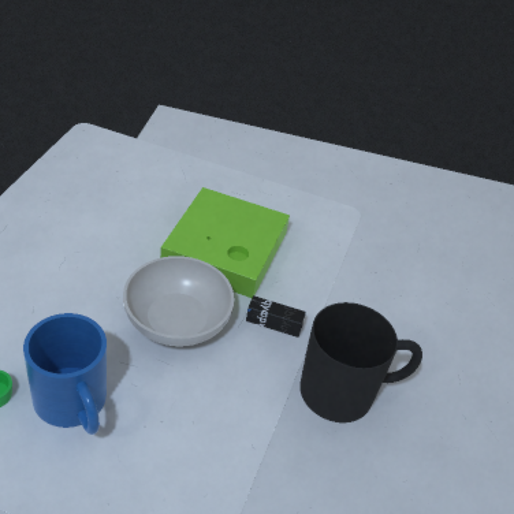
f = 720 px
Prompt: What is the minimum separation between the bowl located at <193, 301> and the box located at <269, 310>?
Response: ~0.018 metres

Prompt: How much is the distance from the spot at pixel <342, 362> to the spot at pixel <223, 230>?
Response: ~0.209 metres

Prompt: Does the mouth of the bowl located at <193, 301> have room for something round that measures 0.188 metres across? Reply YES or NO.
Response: NO

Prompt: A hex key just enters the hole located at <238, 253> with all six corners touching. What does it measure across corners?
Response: ~0.025 metres

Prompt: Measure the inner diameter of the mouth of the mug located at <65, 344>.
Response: ~0.065 metres

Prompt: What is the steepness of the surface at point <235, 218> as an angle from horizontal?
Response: ~0°

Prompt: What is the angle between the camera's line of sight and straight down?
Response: ~46°

